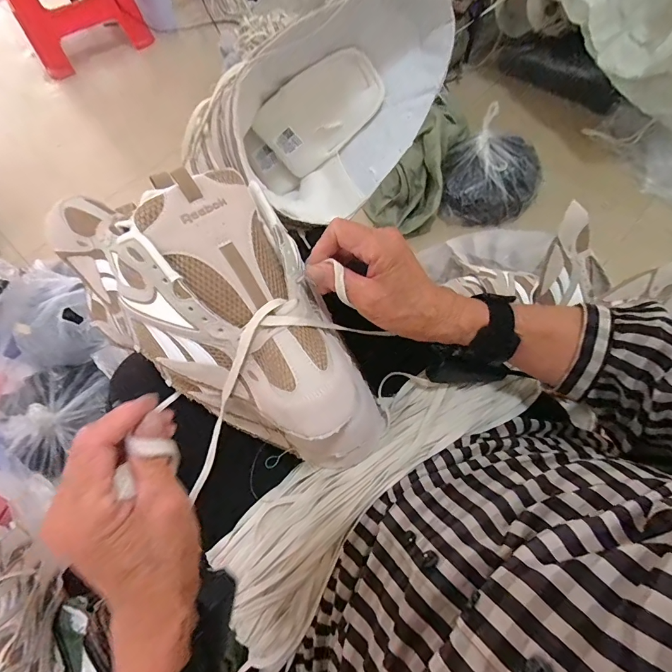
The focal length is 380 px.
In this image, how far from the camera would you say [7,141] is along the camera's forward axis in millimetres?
1357

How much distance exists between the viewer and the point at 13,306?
0.96 metres

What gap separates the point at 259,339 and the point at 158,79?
6.183ft

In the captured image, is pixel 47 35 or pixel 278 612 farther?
pixel 47 35

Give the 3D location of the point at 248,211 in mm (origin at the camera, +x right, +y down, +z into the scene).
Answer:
(-67, -95, 291)

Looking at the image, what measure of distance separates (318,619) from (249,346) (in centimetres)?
24.2

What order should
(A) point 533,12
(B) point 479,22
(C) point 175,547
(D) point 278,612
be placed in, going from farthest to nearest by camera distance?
(B) point 479,22 → (A) point 533,12 → (D) point 278,612 → (C) point 175,547

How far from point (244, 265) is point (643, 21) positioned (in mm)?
1057

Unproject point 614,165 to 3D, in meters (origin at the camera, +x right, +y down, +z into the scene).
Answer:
(0.743, -0.455, 1.019)

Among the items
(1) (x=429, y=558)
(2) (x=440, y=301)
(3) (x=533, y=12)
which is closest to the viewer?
(1) (x=429, y=558)

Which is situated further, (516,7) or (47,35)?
(47,35)

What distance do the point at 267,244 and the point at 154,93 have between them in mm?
1777

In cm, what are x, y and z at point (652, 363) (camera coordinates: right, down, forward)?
(23.5, 2.0, 28.4)

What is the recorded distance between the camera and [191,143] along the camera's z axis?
0.40 meters

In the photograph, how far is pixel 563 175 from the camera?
109.9 cm

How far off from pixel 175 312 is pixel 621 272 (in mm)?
1311

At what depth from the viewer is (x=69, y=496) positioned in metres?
0.19

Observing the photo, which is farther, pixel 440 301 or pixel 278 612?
pixel 278 612

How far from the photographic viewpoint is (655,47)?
0.79 m

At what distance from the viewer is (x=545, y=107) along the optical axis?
4.076 ft

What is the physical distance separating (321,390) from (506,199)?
905 millimetres

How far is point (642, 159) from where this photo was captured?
101.4 centimetres

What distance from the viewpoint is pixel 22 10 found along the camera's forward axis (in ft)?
4.50
